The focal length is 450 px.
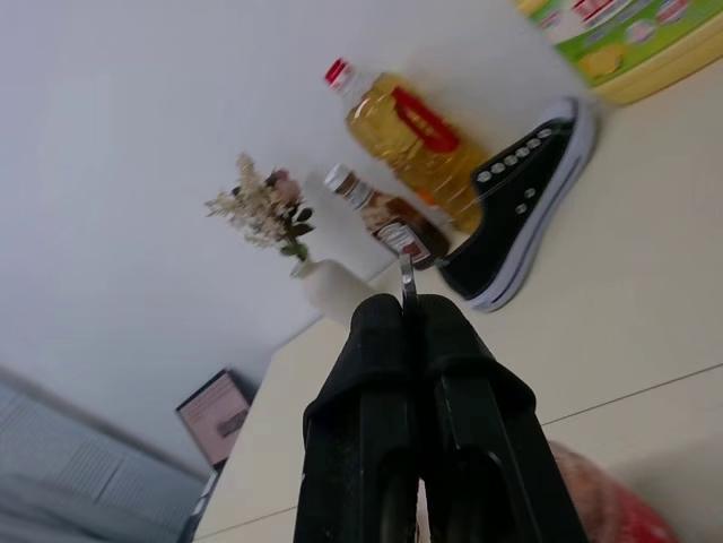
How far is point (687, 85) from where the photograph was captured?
424 mm

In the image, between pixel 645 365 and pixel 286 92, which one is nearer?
pixel 645 365

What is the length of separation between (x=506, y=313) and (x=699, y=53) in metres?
0.300

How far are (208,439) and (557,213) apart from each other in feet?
3.738

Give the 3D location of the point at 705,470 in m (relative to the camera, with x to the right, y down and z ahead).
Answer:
(0.181, 0.102, 0.227)

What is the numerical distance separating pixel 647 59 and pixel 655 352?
0.309 metres

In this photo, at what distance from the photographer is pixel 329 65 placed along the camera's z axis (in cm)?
59.8

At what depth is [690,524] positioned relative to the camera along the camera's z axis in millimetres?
219

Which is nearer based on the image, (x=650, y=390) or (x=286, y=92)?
(x=650, y=390)

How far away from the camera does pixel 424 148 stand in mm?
546

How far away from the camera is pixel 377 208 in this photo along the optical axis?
601 millimetres

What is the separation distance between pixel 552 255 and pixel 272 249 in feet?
1.686

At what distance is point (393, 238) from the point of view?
0.623 meters

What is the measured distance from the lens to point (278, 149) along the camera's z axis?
0.693 m

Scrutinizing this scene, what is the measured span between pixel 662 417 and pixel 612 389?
38 millimetres

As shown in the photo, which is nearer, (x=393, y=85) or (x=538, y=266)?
(x=538, y=266)

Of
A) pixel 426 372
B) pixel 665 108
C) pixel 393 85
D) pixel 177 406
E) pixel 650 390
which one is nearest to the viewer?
pixel 426 372

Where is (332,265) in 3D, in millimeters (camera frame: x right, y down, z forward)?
(-35, -10, 669)

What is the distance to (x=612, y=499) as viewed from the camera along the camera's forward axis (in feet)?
0.715

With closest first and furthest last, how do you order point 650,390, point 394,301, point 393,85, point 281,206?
point 394,301, point 650,390, point 393,85, point 281,206

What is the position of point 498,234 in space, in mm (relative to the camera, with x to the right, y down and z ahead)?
(145, -38, 451)

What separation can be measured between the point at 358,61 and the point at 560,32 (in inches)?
9.83

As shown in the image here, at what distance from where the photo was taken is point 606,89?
1.559 feet
